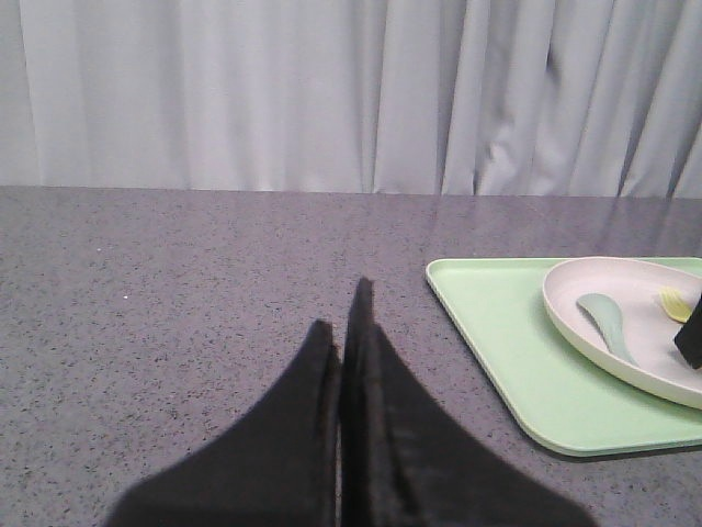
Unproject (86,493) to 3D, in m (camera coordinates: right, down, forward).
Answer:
(-0.149, 0.142, 0.304)

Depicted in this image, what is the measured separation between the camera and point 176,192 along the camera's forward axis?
2.391 feet

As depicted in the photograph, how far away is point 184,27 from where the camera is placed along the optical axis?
0.659 meters

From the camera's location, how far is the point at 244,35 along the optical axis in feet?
2.216

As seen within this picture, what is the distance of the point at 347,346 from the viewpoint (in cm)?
12.1

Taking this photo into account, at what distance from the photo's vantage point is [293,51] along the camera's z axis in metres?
0.693

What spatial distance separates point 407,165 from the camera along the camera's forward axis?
78.8 centimetres

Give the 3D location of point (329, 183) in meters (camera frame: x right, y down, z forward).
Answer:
(-0.033, -0.081, 0.783)

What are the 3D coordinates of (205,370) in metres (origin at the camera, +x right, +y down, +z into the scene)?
(-0.110, 0.098, 0.405)

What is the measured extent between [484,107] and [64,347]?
0.622 m

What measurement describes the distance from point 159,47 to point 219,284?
0.329m

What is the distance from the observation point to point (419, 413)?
0.256 feet

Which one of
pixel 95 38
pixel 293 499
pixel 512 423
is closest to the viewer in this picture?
pixel 293 499

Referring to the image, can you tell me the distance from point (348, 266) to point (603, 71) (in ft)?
1.659

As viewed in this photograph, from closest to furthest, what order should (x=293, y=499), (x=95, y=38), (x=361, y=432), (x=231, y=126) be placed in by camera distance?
(x=293, y=499), (x=361, y=432), (x=95, y=38), (x=231, y=126)

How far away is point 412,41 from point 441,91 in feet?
0.284

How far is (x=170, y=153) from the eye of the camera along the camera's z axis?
71.9 cm

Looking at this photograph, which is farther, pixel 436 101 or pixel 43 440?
pixel 436 101

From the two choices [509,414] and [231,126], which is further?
[231,126]

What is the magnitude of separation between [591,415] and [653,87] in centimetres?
62.9

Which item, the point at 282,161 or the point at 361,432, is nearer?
the point at 361,432

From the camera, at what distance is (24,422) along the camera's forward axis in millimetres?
346

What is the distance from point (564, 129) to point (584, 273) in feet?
1.107
